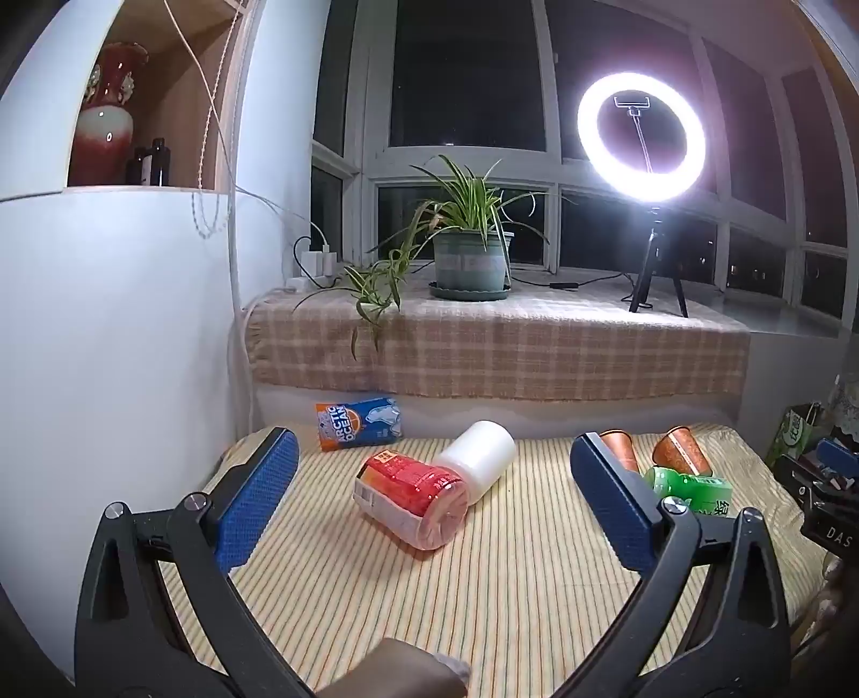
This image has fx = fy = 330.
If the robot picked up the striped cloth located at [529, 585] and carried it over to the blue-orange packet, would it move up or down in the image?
Up.
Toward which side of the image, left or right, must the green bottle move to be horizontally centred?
Left.
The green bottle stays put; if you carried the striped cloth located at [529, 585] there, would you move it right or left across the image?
Right.
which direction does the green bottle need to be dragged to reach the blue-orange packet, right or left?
Left.
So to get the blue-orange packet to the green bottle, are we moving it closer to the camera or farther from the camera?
Closer.
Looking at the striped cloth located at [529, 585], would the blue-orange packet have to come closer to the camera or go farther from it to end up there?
Closer.
